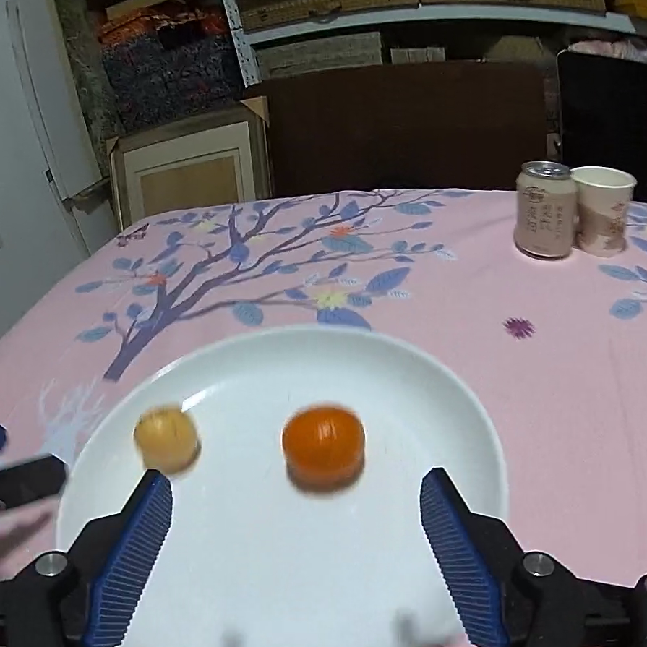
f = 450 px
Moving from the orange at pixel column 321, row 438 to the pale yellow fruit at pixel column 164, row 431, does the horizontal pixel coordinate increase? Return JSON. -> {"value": "no"}
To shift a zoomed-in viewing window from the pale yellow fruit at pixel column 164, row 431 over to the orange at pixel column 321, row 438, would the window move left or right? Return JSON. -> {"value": "right"}
